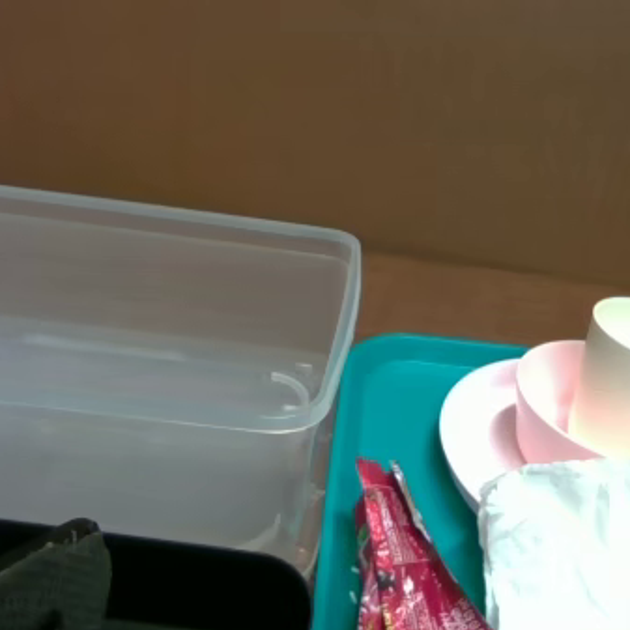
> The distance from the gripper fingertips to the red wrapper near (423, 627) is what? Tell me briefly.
The separation between the fingertips and the red wrapper near (423, 627) measures 0.177 meters.
